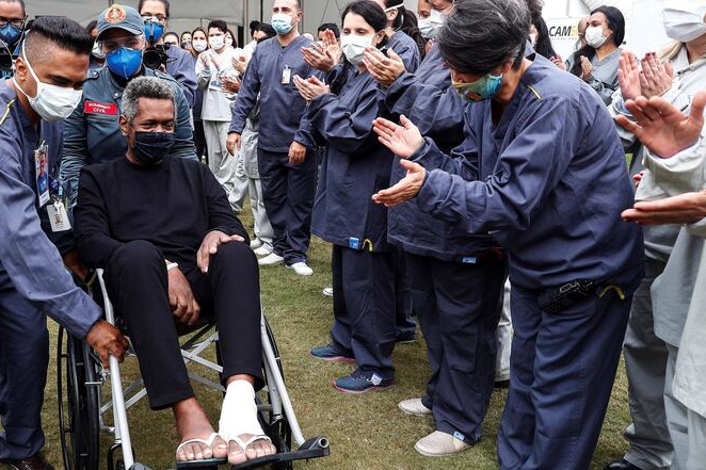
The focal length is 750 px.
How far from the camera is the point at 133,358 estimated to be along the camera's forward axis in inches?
162

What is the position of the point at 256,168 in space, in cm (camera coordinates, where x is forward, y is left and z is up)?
(630, 81, 56)

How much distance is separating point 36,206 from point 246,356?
0.94 meters

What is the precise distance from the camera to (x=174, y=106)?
301cm

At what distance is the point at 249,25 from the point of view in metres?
14.5

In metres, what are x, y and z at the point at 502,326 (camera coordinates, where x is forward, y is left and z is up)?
(3.66, -0.73, -0.45)

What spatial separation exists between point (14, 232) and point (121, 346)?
498 mm

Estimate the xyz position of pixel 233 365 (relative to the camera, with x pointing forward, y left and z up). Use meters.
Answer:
(2.44, 0.39, -0.43)

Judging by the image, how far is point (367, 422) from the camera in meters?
3.32

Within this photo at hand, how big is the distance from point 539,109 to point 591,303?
630 mm

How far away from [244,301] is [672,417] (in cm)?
139

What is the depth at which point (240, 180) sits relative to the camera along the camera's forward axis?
7171mm

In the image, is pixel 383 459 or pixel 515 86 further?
pixel 383 459

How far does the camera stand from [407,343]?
4.37m

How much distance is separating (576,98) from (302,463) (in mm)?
1703

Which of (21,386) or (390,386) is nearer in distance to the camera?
(21,386)

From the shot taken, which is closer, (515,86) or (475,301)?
(515,86)

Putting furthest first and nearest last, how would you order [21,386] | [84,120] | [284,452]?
1. [84,120]
2. [21,386]
3. [284,452]

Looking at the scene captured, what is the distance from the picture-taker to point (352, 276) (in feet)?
12.0

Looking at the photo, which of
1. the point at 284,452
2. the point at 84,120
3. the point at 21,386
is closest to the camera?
the point at 284,452

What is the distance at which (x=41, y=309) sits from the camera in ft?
7.97

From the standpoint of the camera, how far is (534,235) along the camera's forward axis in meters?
2.38

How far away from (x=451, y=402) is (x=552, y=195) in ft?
3.73
